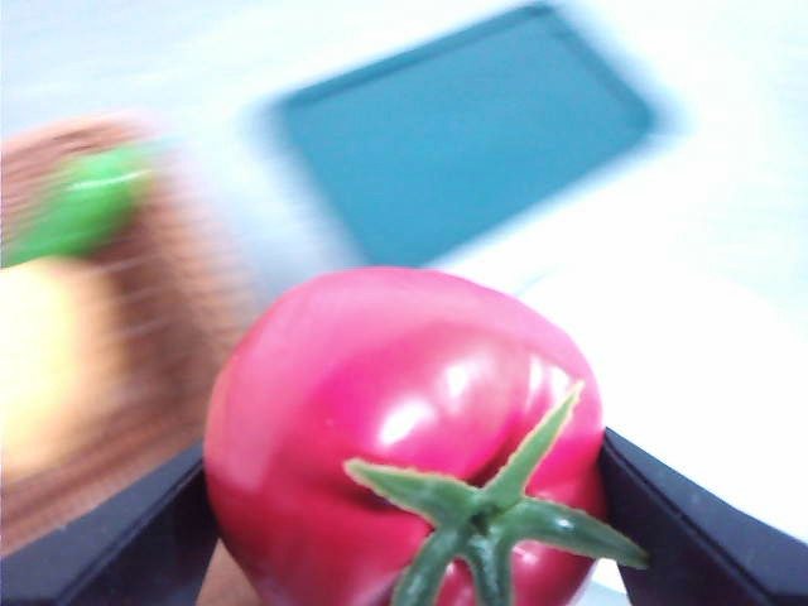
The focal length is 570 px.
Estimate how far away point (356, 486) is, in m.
0.091
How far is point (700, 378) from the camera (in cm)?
33.9
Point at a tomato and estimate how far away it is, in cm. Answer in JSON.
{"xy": [413, 369], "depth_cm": 9.7}
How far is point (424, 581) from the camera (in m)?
0.089
